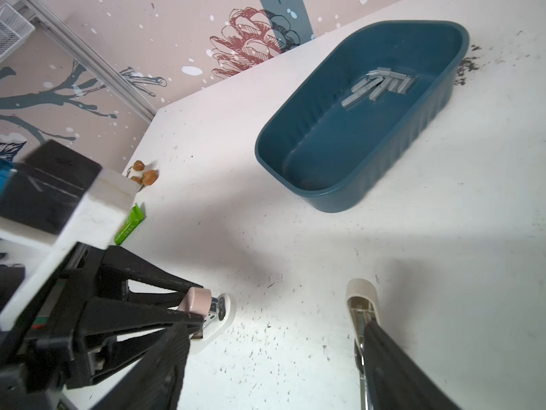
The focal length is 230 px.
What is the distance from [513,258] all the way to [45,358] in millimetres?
323

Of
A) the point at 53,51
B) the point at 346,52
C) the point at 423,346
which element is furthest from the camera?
the point at 53,51

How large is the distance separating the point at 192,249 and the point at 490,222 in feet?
1.238

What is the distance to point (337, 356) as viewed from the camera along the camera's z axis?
216mm

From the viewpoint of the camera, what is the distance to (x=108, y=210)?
110 mm

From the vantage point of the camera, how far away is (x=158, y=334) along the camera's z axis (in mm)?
179

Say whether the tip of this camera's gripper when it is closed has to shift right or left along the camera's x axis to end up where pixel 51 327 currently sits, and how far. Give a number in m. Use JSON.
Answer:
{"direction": "left", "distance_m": 0.119}

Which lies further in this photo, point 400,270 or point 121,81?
point 121,81

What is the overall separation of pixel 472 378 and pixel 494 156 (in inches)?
7.41

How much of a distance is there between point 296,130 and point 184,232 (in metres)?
0.256

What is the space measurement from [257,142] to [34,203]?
9.60 inches

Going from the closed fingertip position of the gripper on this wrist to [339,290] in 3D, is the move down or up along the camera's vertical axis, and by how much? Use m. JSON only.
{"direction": "down", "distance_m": 0.034}

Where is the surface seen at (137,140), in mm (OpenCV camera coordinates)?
(-482, -216, 819)

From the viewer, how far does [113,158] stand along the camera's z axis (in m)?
0.754

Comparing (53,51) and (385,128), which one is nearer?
(385,128)

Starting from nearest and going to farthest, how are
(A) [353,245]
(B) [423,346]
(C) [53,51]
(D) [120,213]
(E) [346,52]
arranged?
(D) [120,213]
(B) [423,346]
(A) [353,245]
(E) [346,52]
(C) [53,51]

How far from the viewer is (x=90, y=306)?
140 millimetres

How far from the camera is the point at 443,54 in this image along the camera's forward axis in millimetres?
266

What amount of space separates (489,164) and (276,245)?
240 millimetres

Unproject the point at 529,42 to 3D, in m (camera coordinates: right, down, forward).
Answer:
(0.295, -0.175, 0.258)

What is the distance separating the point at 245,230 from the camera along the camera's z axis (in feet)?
1.133

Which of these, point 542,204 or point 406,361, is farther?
point 542,204

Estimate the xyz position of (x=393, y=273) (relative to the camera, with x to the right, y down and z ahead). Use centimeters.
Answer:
(11.7, 6.2, 22.3)

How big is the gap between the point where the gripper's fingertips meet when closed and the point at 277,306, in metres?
0.181

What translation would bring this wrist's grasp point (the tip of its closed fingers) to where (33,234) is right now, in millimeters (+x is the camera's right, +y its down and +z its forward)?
(-108, -37, 10)

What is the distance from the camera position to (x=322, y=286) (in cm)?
25.1

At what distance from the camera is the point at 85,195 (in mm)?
105
